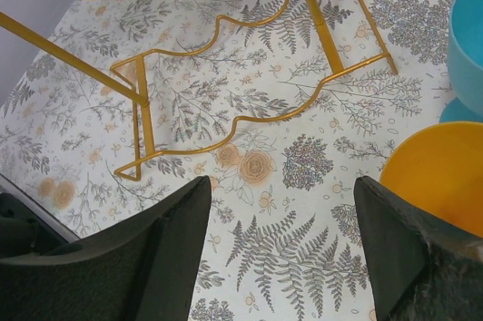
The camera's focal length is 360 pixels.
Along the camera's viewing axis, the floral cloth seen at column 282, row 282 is 13.9 in out.
